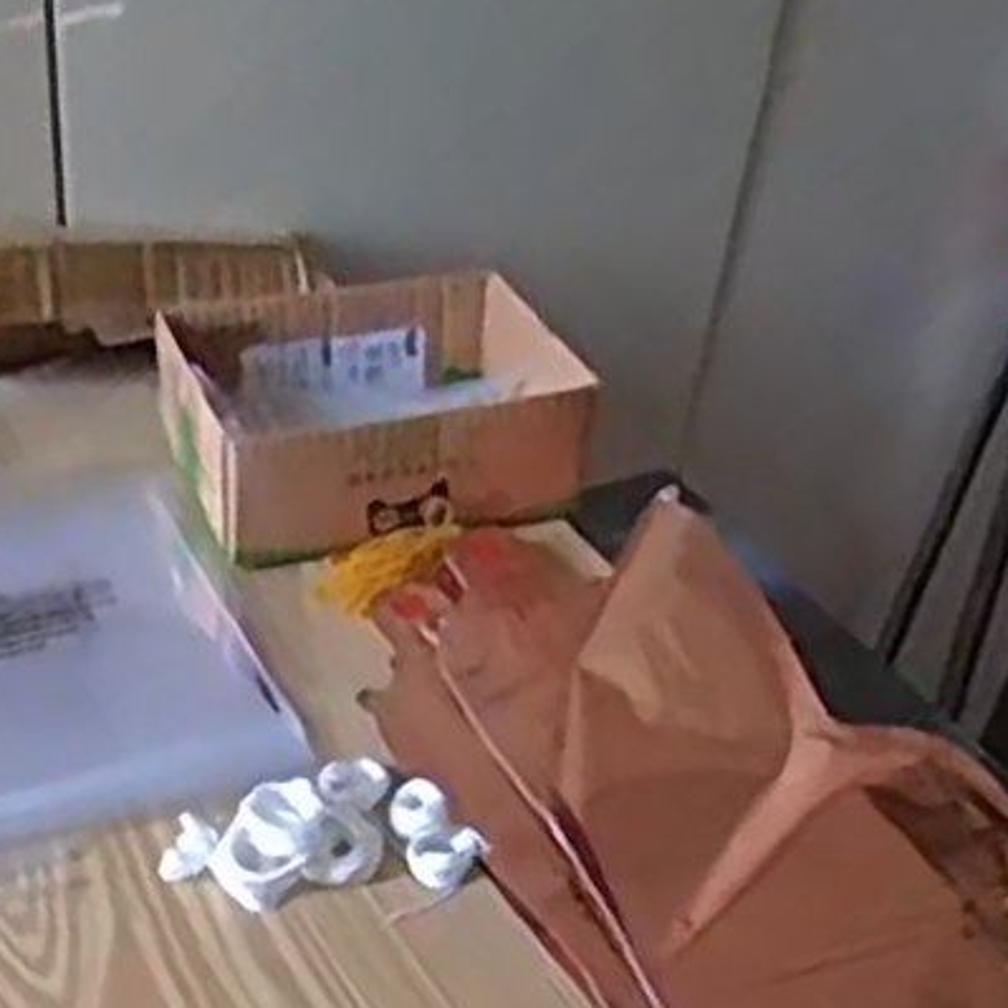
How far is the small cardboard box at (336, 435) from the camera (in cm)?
79.1
